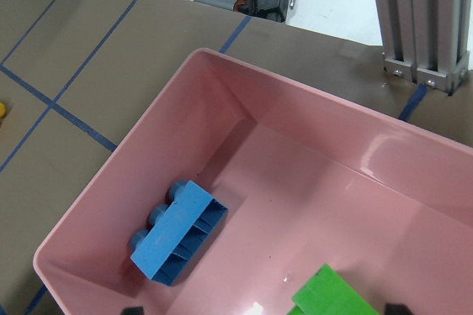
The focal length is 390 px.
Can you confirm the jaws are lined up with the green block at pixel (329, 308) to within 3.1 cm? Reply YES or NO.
NO

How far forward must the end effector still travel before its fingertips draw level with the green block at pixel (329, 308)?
11.4 cm

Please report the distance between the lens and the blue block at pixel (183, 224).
36.7 cm

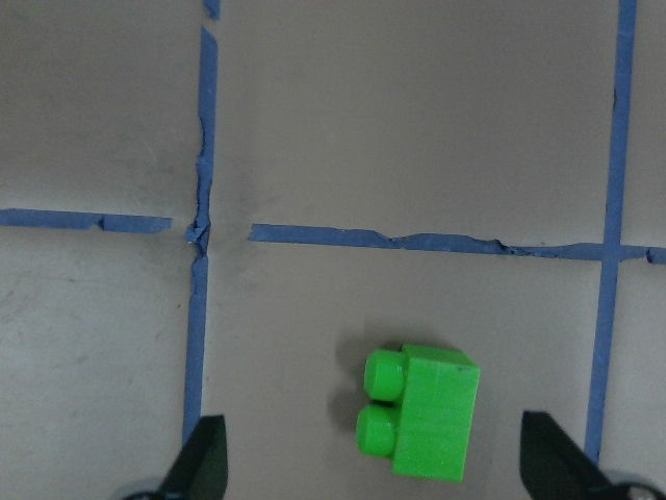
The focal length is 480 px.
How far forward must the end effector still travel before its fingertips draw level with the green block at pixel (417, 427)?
8.7 cm

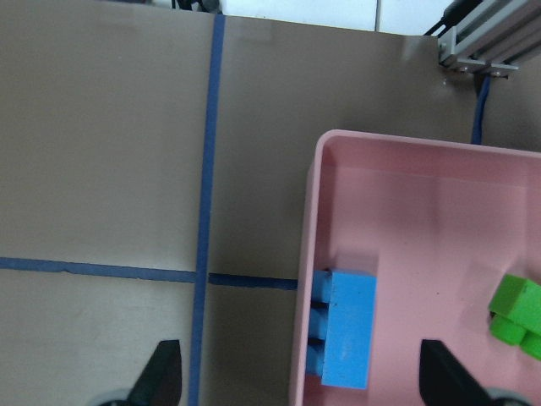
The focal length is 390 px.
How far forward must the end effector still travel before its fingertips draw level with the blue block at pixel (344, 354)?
15.8 cm

